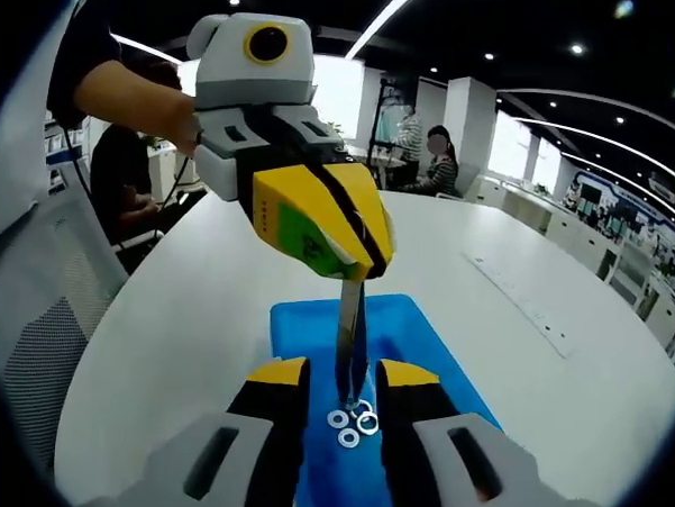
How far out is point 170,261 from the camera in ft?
0.957

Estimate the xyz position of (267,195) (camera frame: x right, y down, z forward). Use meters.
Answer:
(-0.023, -0.019, 0.075)

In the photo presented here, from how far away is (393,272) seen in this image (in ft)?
1.113

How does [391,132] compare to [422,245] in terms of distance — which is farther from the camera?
[391,132]

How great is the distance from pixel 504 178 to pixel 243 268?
5824 millimetres

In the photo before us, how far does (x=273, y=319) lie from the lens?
16.7cm

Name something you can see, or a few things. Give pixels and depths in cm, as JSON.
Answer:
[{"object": "tweezers", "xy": [350, 317], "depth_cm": 9.0}]

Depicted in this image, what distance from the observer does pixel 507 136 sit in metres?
3.860

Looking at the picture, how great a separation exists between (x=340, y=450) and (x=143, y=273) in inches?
12.84

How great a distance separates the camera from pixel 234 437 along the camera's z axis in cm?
5.1

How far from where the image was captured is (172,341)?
17.9 centimetres

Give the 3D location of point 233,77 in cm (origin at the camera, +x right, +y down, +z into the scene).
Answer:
(-6.0, -10.0, 9.7)

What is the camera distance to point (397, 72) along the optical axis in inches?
58.13

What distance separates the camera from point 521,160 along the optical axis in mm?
4135

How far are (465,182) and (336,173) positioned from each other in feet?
7.675

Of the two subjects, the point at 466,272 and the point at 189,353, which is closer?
the point at 189,353

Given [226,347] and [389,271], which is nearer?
[226,347]

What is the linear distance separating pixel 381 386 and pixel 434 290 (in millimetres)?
249
